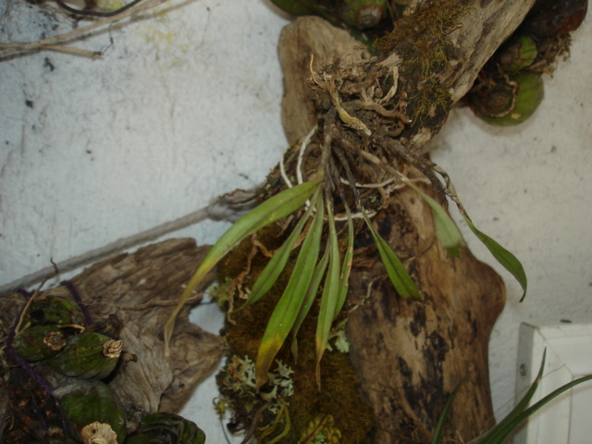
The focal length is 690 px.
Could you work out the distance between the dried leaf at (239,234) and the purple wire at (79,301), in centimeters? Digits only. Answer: 13.0
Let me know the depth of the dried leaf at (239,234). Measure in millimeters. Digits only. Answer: 315
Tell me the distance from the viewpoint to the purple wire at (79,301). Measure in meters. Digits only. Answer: 0.391
